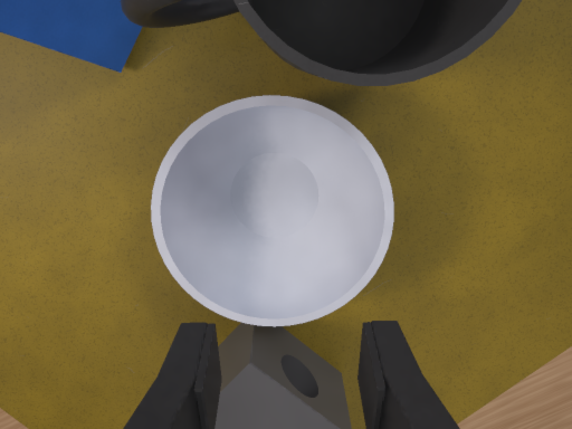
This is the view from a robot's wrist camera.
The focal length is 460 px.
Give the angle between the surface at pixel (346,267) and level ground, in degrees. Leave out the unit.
65
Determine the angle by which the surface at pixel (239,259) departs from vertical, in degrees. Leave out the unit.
44
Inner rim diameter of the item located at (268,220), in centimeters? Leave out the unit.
9.3
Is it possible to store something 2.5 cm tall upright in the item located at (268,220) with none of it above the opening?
yes
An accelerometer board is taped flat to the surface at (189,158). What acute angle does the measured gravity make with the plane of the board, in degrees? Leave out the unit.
26
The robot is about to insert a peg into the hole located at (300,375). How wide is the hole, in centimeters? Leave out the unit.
2.5
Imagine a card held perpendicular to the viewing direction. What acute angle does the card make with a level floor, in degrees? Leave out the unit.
18
